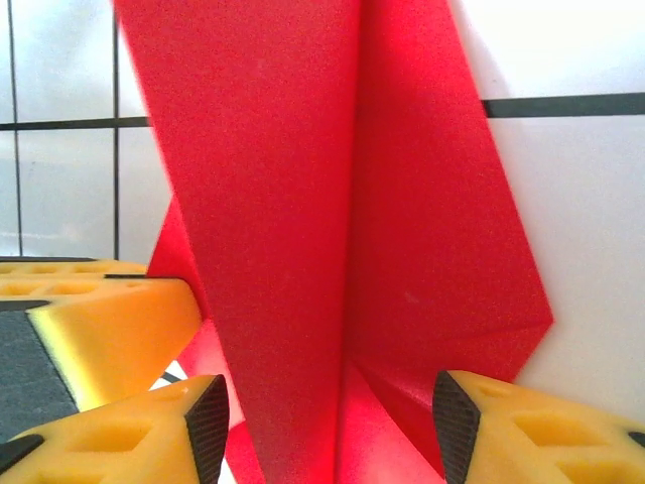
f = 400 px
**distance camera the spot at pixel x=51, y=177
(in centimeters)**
20.0 centimeters.

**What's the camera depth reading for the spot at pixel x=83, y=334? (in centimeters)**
8.6 centimeters.

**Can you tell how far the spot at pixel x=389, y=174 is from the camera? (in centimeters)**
9.4 centimeters.

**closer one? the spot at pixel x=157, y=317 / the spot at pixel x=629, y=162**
The spot at pixel x=629, y=162.

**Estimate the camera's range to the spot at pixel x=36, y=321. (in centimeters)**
8.2 centimeters.

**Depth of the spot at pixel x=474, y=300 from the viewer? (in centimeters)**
8.9 centimeters.

